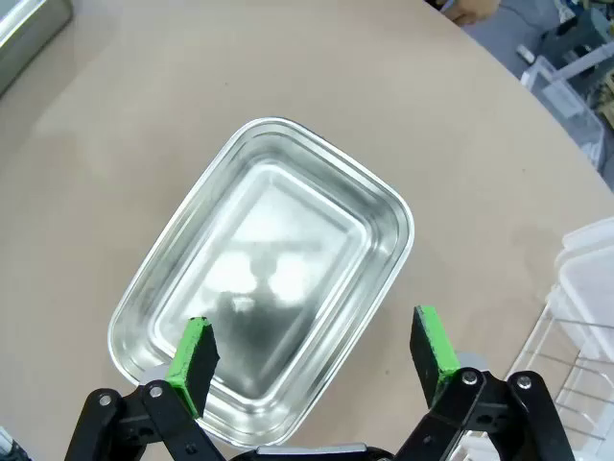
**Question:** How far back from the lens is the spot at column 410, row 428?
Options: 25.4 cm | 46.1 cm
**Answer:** 25.4 cm

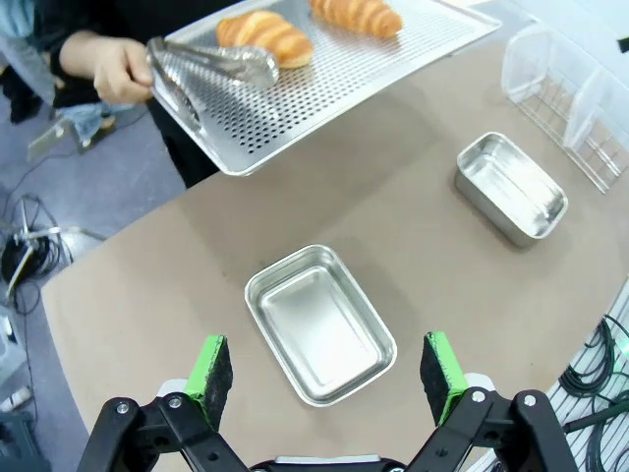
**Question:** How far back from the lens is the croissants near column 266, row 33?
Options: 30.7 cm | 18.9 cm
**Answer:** 30.7 cm

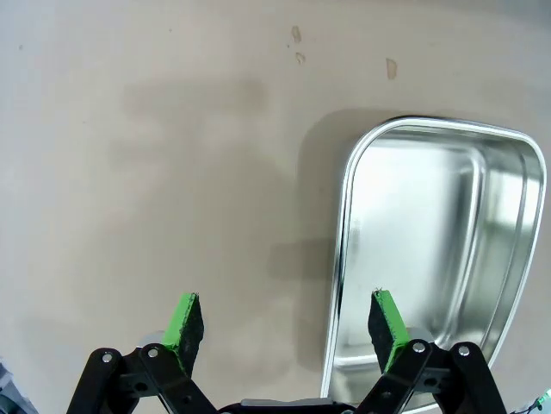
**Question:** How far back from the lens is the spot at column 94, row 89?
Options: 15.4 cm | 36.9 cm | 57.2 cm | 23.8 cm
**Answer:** 15.4 cm

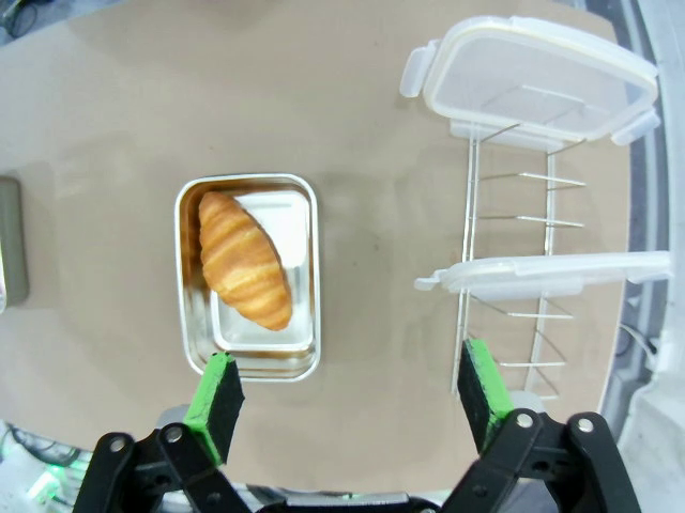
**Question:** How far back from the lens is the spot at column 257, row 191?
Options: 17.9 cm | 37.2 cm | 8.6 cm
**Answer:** 37.2 cm

